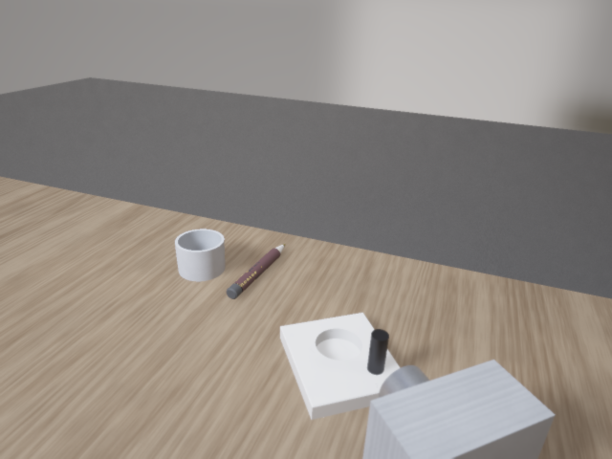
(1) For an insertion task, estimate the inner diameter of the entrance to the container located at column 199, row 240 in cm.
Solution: 3.4
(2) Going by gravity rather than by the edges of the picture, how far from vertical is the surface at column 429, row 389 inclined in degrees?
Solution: 90
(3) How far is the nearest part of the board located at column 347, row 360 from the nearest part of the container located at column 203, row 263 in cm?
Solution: 8.8
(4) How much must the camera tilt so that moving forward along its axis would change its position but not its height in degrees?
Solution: 27
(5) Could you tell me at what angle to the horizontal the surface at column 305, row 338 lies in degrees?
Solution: 0
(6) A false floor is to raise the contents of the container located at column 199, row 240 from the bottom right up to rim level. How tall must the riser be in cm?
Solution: 2.3
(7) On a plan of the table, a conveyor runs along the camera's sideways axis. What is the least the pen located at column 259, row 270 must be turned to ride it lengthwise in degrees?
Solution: 65
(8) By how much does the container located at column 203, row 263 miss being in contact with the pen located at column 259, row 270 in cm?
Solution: 2.1
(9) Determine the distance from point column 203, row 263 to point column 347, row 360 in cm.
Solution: 14.0
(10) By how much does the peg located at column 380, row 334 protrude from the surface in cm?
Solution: 2.5
